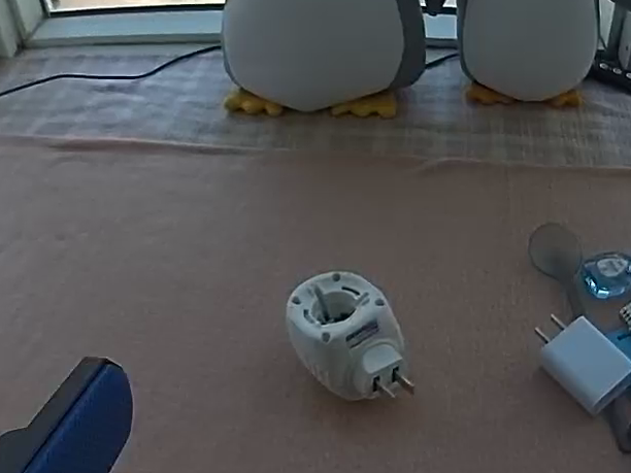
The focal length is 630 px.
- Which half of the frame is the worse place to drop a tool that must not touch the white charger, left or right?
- right
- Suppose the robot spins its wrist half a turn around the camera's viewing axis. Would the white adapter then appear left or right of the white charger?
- right
